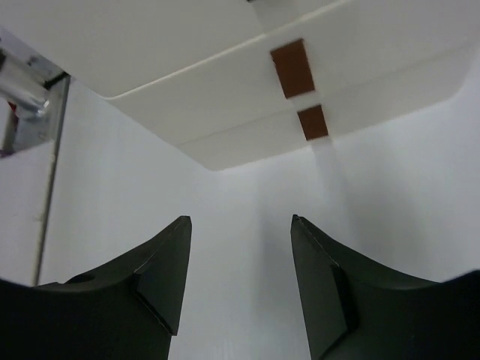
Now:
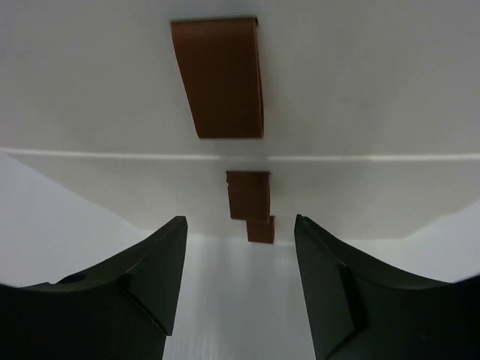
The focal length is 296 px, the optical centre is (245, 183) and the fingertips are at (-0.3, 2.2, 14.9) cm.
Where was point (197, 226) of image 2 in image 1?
[248, 153]
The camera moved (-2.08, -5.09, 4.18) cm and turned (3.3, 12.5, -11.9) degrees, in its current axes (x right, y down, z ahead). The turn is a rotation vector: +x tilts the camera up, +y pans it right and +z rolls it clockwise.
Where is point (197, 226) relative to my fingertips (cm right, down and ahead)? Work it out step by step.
Same point in image 1: (248, 153)
Lens distortion: small
With the camera's turn undone = (248, 153) rotated by (-3.3, -12.5, 11.9) degrees = (188, 164)
Disparity in y = 164 - 226 = -62 px
Pixels from centre = 164 - 183 = -19 px
Depth = (focal length * move down - pixels from centre * move ahead) / disparity = (296 * (-5.09) - (-19) * 4.18) / (-62) = (-1506.64 - (-79.42)) / (-62) = -1427.22 / (-62) = 23.0 cm
Right of the camera = (x - centre x) * depth / focal length = (197 - 245) * 23.0 / 296 = -3.7 cm
Down from the camera = (y - centre y) * depth / focal length = (226 - 183) * 23.0 / 296 = 3.3 cm
From the fingertips = (right, down, depth) - fingertips = (-3.7, 3.3, 23.0) - (-0.3, 2.2, 14.9) = (-3.4, 1.1, 8.1) cm
Between the fingers? no
